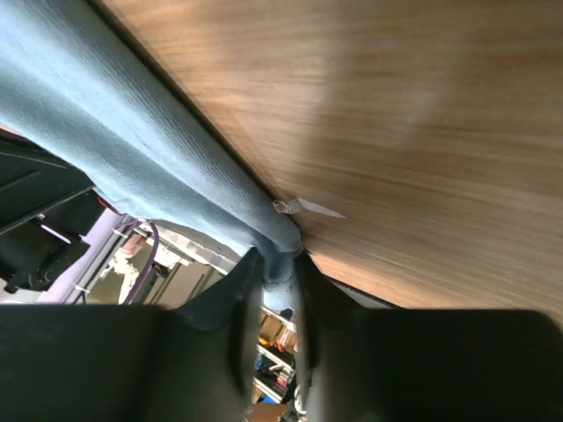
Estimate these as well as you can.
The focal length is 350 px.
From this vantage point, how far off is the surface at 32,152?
About 0.217 metres.

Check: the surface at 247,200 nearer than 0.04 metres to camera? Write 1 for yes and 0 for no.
0

